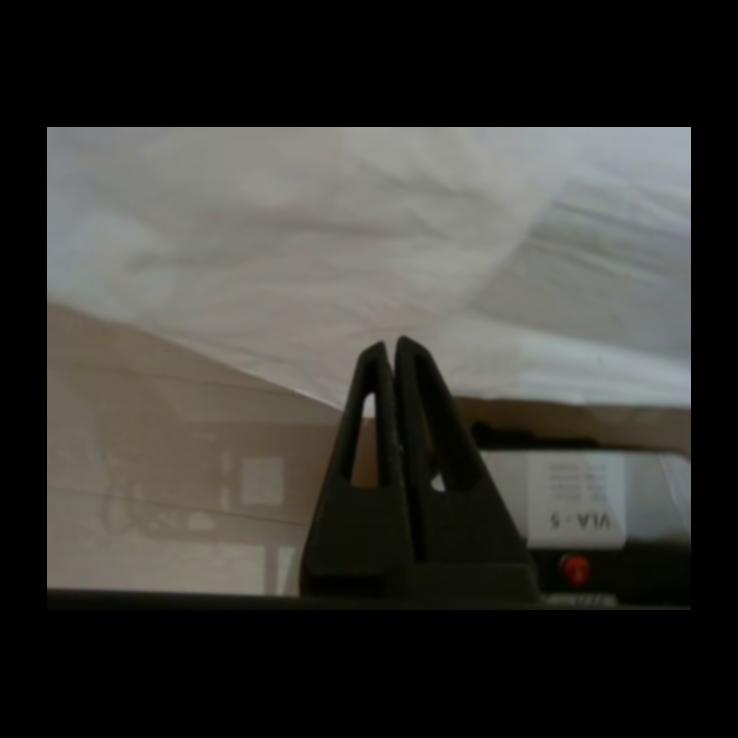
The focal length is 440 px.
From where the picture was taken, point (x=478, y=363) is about 38 cm away.
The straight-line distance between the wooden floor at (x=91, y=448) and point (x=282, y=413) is 31 cm.
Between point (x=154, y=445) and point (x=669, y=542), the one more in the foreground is point (x=669, y=542).
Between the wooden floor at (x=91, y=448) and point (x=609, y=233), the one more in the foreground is point (x=609, y=233).
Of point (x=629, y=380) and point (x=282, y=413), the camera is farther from point (x=282, y=413).
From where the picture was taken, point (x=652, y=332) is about 31 cm away.
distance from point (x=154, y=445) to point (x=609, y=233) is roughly 68 cm
